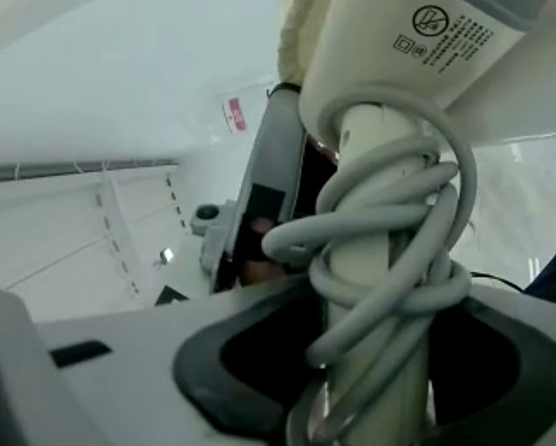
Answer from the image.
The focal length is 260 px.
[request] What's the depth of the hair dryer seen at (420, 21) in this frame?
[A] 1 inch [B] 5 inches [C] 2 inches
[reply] C
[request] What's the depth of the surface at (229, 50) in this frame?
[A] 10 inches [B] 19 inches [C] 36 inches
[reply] C
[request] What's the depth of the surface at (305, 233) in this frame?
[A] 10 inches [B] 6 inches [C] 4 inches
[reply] C
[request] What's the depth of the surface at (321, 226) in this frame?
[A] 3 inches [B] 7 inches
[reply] A
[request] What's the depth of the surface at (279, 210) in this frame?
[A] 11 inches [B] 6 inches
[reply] B
